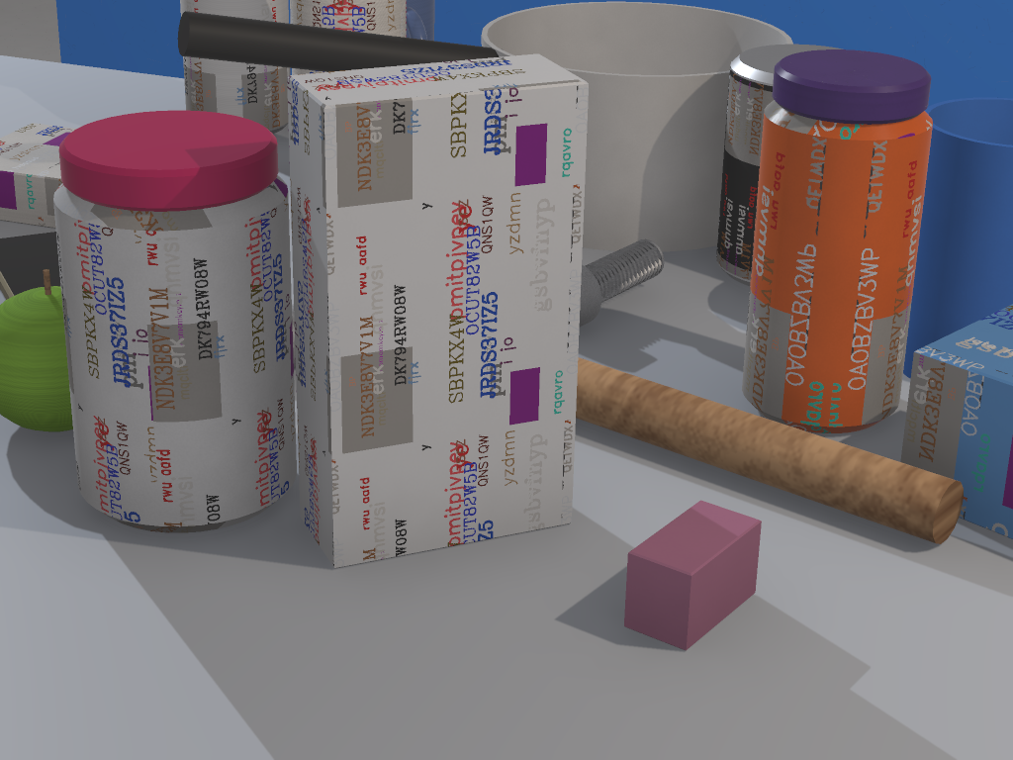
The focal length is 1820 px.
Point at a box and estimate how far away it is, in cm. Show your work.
Position in the image: (435, 301)
Opposite edges: (437, 62), (451, 545)
Size in the image = √((451 − 437)² + (545 − 62)²) = 483 px
Physical size ≈ 17.5 cm
Depth = focal length × physical size / size in the image = 1820 × 17.5 / 483 = 65.9 cm
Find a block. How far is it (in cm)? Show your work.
Position in the image: (691, 574)
Opposite edges: (626, 626), (756, 519)
Size in the image = √((756 − 626)² + (626 − 519)²) = 168 px
Physical size ≈ 5.9 cm
Depth = focal length × physical size / size in the image = 1820 × 5.9 / 168 = 63.9 cm
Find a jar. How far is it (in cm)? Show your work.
Position in the image: (836, 238)
Opposite edges: (754, 234), (917, 248)
Size in the image = √((917 − 754)² + (248 − 234)²) = 164 px
Physical size ≈ 6.6 cm
Depth = focal length × physical size / size in the image = 1820 × 6.6 / 164 = 73.2 cm
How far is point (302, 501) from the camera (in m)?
0.68
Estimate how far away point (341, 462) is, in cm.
63.9
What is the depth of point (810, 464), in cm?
69.6
